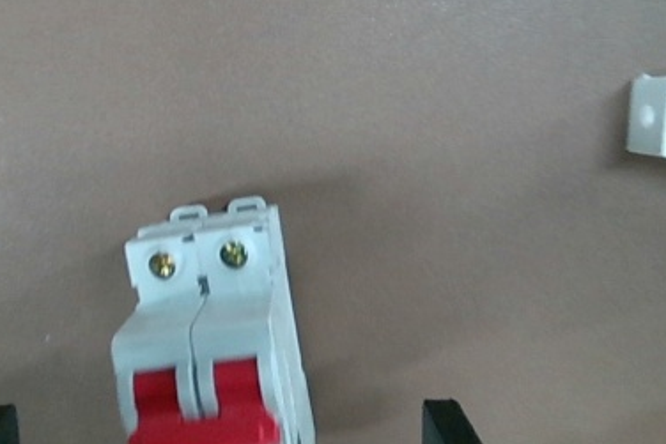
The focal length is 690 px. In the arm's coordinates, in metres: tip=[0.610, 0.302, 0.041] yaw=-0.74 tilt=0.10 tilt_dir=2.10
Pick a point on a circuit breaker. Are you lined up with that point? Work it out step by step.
Circuit breaker: at (213, 384)
Where the gripper would land: (221, 414)
Error right in the image ≈ 0.001 m
Error up in the image ≈ 0.016 m
Image right, in the arm's axes = (cos(yaw), sin(yaw)) = (cos(-0.74), sin(-0.74)) = (0.738, -0.674)
Image up, in the arm's axes = (-sin(yaw), cos(yaw)) = (0.674, 0.738)
Move = error right × image right + error up × image up = 0.001 × (0.738, -0.674) + 0.016 × (0.674, 0.738) = (0.012, 0.011) m
Goal = tip + move = (0.610, 0.302) + (0.012, 0.011) = (0.622, 0.313) m
Length of the move = √(0.012² + 0.011²) = 0.016 m
Lined up (within 0.02 m)? 0.016 < 0.02, so yes
